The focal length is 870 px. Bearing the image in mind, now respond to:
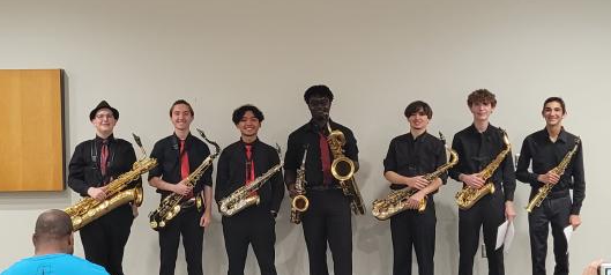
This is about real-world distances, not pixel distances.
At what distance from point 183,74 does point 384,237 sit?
219 centimetres

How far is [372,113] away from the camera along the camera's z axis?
7.32m

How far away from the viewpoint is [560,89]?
7.31 meters

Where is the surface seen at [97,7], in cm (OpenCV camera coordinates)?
(-174, -109, 735)

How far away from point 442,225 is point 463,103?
1.05m

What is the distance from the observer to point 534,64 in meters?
7.30

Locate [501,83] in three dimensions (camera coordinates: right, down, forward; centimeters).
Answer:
(167, -46, 732)

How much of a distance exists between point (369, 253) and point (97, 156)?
2.38 metres

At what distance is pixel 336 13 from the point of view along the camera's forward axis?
24.0 ft

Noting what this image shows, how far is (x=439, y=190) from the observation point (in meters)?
7.05

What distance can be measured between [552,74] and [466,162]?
120 centimetres

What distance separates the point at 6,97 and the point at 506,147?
4.12 metres

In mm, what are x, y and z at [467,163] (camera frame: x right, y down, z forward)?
(1286, 206, 6845)

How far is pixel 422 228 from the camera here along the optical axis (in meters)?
6.81

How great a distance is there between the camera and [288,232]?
7.36m

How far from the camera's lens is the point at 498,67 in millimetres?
7317

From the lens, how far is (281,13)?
7.34 m

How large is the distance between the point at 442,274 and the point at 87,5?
3.77 m
